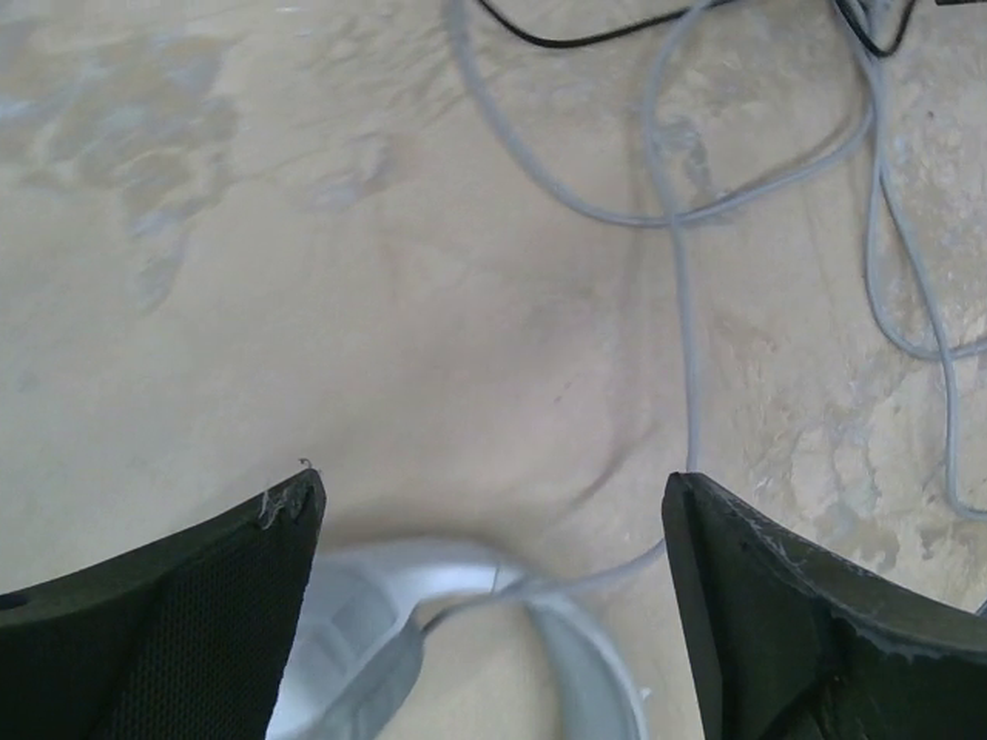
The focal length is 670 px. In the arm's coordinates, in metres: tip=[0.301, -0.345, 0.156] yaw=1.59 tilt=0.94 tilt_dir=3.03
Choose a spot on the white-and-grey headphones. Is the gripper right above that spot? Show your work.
White-and-grey headphones: at (403, 617)
Spot straight below the gripper: (463, 466)
Error right in the image ≈ -0.024 m
Error up in the image ≈ -0.049 m
Image right, in the arm's axes = (cos(yaw), sin(yaw)) = (cos(1.59), sin(1.59)) = (-0.019, 1.000)
Image up, in the arm's axes = (-sin(yaw), cos(yaw)) = (-1.000, -0.019)
Move = error right * image right + error up * image up = -0.024 * (-0.019, 1.000) + (-0.049) * (-1.000, -0.019) = (0.049, -0.023) m
New position = tip + move = (0.301, -0.345) + (0.049, -0.023) = (0.350, -0.368) m
Distance to move = sqrt(0.049^2 + (-0.023)^2) = 0.054 m
Lined up (within 0.02 m)? 0.054 >= 0.02, so no
